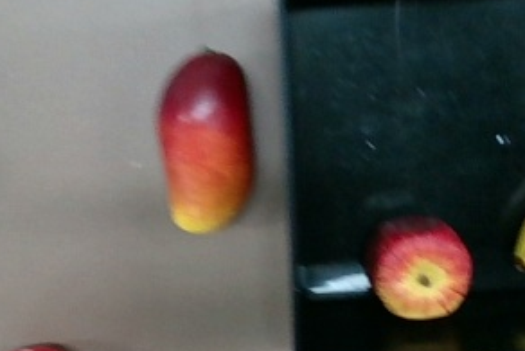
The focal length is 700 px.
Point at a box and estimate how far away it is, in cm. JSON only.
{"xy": [437, 94], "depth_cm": 48.8}
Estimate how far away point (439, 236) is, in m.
0.456
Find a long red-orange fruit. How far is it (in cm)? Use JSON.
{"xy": [202, 114], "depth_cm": 43.7}
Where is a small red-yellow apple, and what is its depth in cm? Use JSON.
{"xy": [418, 258], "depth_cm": 45.5}
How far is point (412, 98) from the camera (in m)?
0.488
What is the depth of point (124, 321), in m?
0.541
